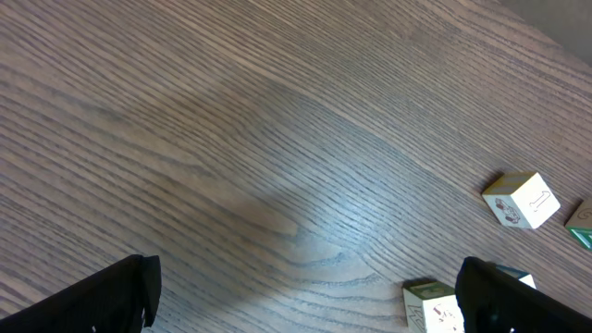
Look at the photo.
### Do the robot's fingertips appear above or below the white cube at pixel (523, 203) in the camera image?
below

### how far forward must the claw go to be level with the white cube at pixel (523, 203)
11.0 cm

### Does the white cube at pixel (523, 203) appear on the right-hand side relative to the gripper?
yes

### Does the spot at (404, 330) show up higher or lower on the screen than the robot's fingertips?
lower

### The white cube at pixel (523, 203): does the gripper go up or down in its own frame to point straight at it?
down

